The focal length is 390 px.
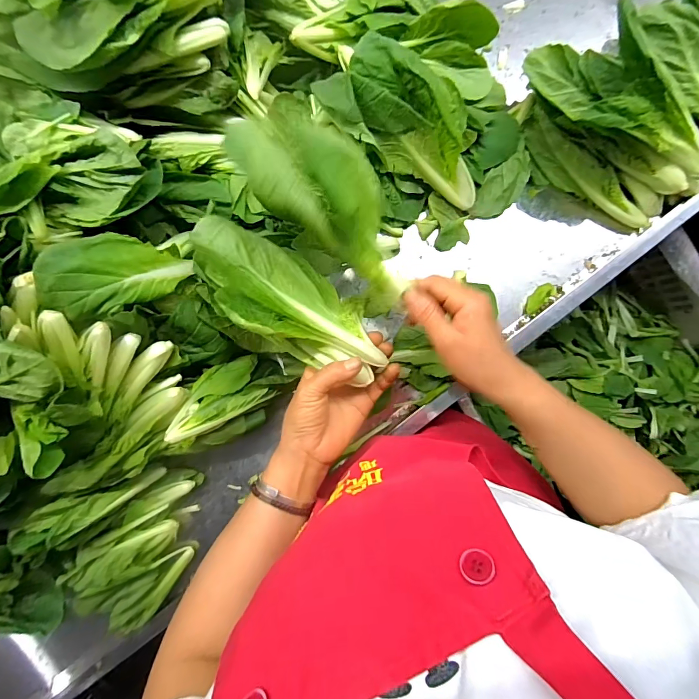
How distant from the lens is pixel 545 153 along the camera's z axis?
427 mm

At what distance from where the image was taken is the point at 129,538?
17.84 inches

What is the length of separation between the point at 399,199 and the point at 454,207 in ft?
0.21

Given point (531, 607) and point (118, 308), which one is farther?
point (118, 308)

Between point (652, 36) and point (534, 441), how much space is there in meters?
0.40

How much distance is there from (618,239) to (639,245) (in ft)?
0.09

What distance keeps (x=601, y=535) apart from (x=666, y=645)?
0.06 meters

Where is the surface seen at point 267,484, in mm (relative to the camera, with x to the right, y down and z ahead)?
(-74, 121, 349)

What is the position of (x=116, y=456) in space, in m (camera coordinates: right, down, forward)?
(-0.234, 0.107, 0.390)

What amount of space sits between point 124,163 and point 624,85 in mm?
462

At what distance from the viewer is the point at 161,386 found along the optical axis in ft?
1.29

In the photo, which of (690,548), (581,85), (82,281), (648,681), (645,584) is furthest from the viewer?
(581,85)

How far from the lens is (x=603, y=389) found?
0.60 meters

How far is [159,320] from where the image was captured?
14.57 inches

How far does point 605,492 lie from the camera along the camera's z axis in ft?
1.08

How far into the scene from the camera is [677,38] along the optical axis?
14.52 inches

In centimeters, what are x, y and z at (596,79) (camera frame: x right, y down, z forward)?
(23.7, -26.0, 37.3)

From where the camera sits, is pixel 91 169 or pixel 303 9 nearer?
pixel 91 169

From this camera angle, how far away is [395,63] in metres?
0.34

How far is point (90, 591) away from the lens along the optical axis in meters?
0.43

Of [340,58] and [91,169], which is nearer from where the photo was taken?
[91,169]

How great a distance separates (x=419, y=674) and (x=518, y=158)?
466 mm

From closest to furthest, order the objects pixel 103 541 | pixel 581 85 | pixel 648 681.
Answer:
pixel 648 681 → pixel 581 85 → pixel 103 541
